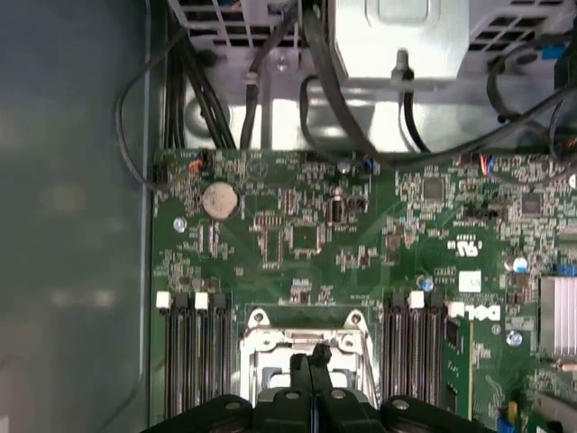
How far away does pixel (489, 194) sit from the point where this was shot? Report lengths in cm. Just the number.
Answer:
21.0
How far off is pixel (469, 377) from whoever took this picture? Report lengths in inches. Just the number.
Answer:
6.9
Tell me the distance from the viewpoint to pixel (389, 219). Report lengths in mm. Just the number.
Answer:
210
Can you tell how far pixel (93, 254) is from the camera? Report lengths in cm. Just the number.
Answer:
15.2
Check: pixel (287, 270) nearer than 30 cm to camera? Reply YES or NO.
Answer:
YES
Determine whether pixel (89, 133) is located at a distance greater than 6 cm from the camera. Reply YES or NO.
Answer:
YES
